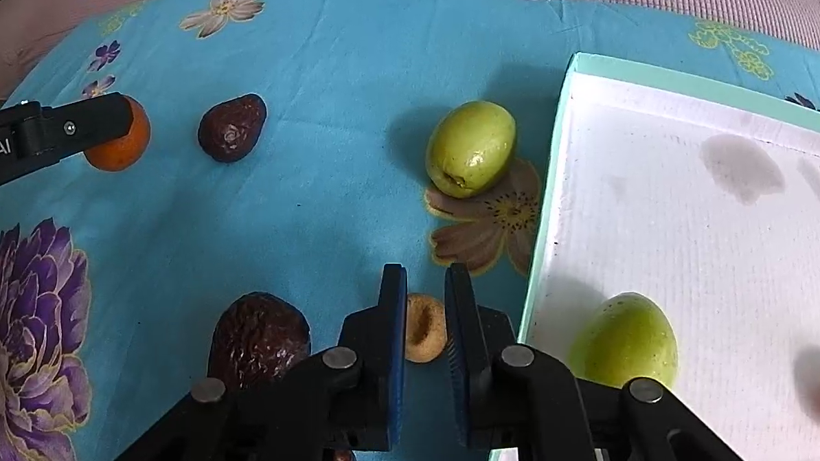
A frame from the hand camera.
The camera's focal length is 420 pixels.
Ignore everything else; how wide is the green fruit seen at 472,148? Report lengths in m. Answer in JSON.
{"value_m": 0.050}
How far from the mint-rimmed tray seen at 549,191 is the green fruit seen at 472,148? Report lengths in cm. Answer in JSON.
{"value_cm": 3.9}
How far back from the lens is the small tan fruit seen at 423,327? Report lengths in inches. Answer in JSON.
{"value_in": 5.2}
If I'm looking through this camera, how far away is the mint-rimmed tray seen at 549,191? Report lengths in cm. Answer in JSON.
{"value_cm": 16.0}
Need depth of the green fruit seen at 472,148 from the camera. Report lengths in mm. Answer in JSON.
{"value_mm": 180}
